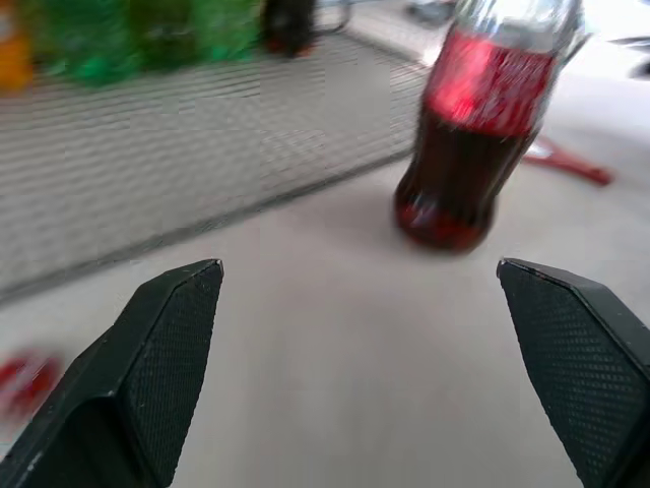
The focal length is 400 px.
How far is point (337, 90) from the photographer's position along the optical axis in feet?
1.160

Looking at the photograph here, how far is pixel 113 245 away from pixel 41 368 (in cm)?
6.8

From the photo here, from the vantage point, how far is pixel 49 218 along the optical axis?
201 millimetres

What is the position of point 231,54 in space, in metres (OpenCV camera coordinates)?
(-0.094, -0.191, 0.397)

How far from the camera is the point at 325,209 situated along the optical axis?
23.4 cm

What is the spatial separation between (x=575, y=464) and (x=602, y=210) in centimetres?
24.7

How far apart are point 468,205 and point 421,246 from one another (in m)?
0.033

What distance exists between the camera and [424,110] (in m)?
0.193

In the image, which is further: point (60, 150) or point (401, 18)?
point (401, 18)

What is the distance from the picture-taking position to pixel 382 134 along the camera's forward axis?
30.6cm

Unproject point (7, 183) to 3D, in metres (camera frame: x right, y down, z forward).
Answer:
(-0.174, -0.034, 0.216)

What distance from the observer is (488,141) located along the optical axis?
0.179 m

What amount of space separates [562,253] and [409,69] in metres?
0.267

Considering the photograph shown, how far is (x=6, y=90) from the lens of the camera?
0.950ft

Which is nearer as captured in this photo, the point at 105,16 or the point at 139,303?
the point at 139,303

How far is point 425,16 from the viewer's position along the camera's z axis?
1.842 feet

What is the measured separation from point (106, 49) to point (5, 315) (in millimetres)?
258

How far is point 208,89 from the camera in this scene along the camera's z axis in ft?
1.072

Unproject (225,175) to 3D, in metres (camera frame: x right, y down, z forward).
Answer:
(-0.061, -0.043, 0.246)

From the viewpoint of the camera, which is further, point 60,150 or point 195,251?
point 60,150

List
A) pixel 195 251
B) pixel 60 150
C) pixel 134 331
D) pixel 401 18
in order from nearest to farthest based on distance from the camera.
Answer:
pixel 134 331
pixel 195 251
pixel 60 150
pixel 401 18

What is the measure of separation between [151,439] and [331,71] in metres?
0.380

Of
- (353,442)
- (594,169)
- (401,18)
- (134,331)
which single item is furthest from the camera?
(401,18)
